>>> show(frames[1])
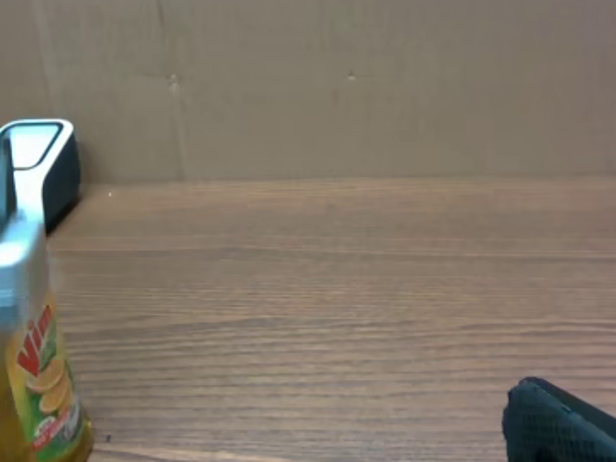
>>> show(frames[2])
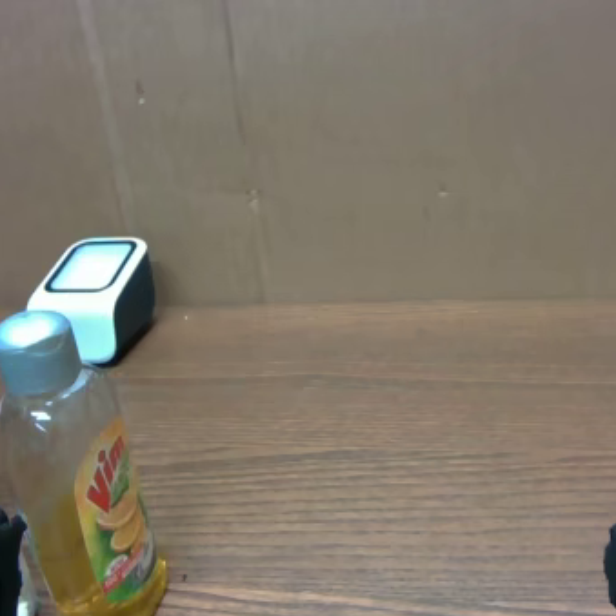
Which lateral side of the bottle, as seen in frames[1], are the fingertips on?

Right.

